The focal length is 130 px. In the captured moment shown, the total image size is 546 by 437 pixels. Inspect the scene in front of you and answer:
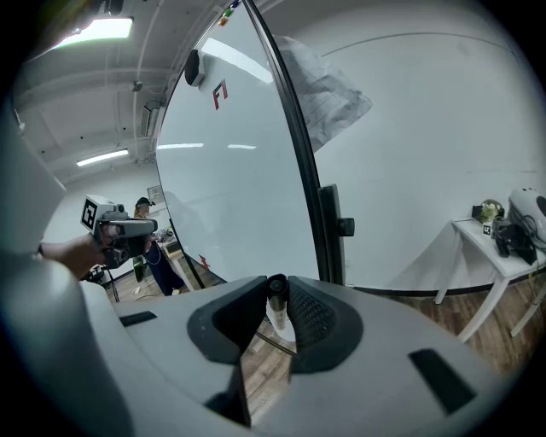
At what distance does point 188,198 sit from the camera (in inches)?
18.34

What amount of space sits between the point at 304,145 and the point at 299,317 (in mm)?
183

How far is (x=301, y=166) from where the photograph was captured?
0.17m

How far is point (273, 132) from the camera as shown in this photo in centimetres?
17.3

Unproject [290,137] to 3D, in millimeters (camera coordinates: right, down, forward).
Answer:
(21, -108, 161)

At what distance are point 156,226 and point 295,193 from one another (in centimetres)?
29.1

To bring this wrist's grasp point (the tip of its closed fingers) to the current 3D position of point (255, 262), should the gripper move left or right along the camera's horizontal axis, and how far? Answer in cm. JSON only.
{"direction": "left", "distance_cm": 4.2}

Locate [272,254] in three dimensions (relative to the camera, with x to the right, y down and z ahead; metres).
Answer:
(-0.005, 0.081, 0.262)

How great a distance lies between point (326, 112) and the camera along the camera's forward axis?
0.15 meters

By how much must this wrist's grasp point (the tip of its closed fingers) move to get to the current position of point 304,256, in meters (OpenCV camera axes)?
(0.059, 0.017, 0.106)

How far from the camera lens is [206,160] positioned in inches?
11.82

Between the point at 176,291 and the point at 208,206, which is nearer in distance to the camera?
the point at 208,206

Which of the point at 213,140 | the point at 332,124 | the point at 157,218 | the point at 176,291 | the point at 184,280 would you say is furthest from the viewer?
the point at 157,218

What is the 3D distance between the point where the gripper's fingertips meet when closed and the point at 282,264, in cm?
15.5

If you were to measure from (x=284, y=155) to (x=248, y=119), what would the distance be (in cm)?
10.0

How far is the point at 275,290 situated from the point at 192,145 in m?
0.45

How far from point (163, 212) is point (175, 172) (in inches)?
175.27

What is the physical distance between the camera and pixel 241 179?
0.806 feet

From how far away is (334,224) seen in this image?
0.15 meters

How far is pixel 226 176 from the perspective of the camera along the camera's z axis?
0.27m

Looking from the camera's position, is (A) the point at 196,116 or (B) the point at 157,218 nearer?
(A) the point at 196,116

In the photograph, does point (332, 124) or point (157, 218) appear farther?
point (157, 218)

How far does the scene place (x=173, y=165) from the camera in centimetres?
50.2

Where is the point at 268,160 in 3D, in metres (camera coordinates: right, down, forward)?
(-0.011, -0.088, 0.195)

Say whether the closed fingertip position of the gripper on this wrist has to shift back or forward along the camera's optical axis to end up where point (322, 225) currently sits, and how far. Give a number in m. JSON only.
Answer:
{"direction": "forward", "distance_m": 0.064}

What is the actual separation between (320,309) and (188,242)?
90.6 cm

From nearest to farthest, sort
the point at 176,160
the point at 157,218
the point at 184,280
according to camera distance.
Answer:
1. the point at 176,160
2. the point at 184,280
3. the point at 157,218
